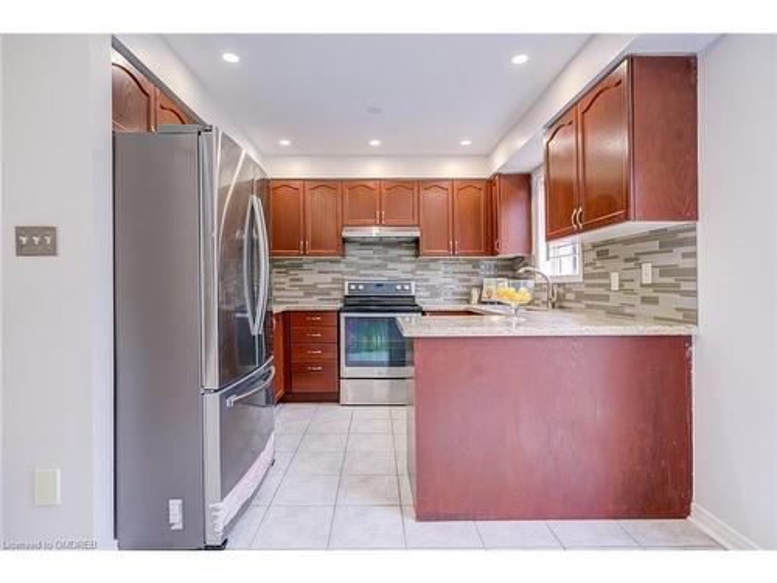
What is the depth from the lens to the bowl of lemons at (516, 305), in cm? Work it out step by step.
Opposite edges: (516, 281), (516, 323)
Physical span across the view ~ 22.0 cm
Span in the image = 323 - 281 = 42 px
Focal length ~ 420 px
Depth = focal length * physical span / span in the image = 420 * 22.0 / 42 = 220.0 cm
